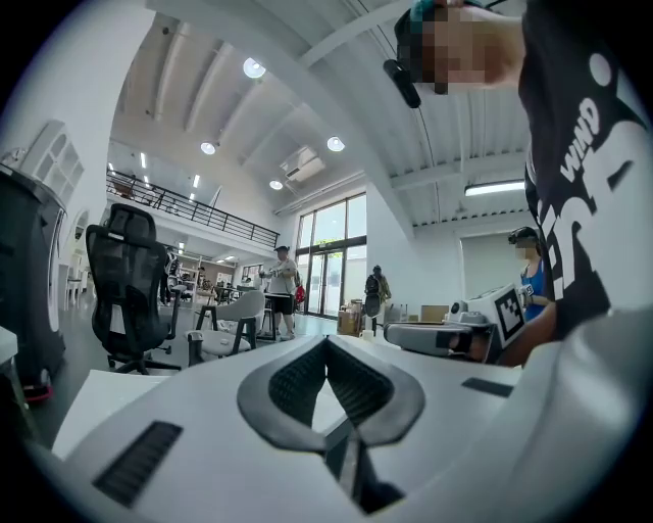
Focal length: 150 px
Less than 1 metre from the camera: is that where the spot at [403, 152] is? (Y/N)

N

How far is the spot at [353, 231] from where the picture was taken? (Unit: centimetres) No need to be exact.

498 centimetres

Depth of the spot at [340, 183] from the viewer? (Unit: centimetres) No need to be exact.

498 centimetres

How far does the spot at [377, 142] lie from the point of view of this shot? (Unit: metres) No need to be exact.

1.53 metres

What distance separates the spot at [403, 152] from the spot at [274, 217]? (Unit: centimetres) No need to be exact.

610 centimetres

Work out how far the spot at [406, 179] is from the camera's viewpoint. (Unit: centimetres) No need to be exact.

191 centimetres

